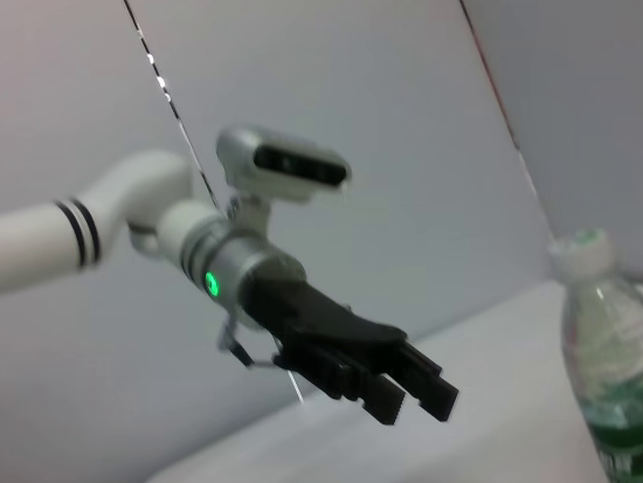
I need to know which of the bottle at (623,387) and the spot at (361,221) is farther from the camera.
the spot at (361,221)
Does the spot at (195,312) lie farther from the camera than the spot at (559,6)?
yes
What's the camera's distance to the spot at (131,249)?
0.863 meters
Tell me the distance between the camera and the spot at (540,88).
0.859 meters
Find the depth of the spot at (166,47).
0.861 meters
